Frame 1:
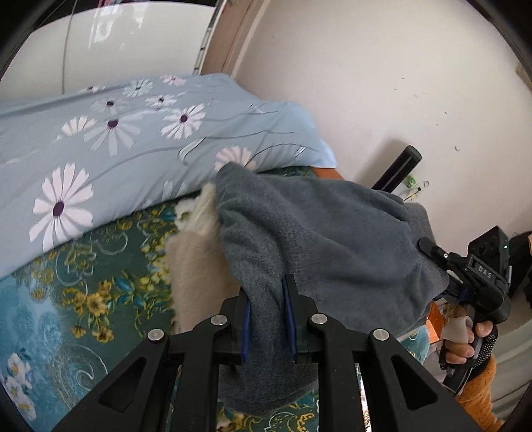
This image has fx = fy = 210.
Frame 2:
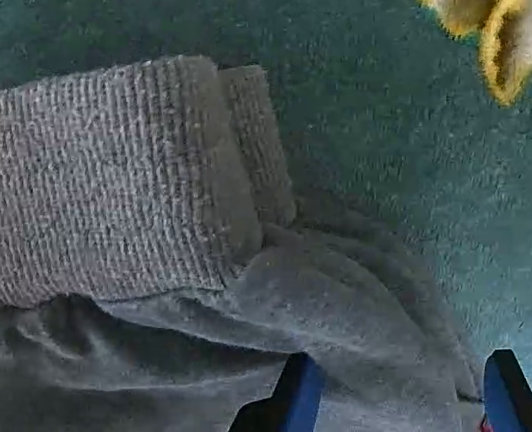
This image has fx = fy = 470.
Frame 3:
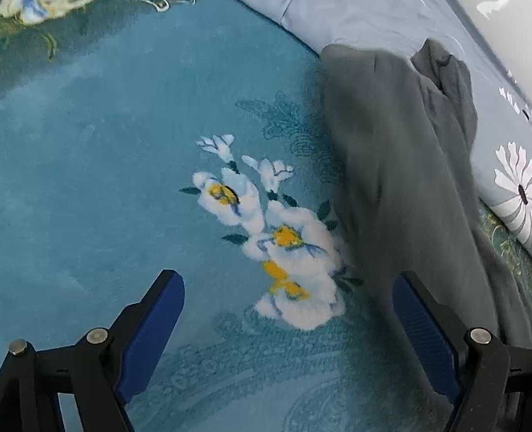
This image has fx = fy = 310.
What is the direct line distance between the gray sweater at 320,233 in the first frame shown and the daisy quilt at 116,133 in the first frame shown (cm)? 57.0
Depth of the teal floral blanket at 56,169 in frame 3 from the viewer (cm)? 19.3
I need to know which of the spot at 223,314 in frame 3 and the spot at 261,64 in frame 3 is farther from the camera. spot at 261,64 in frame 3
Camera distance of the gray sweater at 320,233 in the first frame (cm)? 16.2
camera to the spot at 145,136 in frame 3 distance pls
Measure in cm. 23.3
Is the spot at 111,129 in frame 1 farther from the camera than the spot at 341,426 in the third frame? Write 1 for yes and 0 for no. 1
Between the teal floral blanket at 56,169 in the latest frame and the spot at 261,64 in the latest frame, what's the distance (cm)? 24.4
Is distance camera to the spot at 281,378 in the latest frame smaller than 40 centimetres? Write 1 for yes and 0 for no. 1
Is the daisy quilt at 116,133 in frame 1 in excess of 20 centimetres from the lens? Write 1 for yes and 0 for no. 1
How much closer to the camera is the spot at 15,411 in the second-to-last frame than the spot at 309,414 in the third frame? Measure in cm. 6.4
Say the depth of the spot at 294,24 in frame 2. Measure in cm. 11.8
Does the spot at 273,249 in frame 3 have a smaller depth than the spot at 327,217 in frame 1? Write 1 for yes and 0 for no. 0
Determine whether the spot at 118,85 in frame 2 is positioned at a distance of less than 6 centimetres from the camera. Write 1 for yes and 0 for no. 0
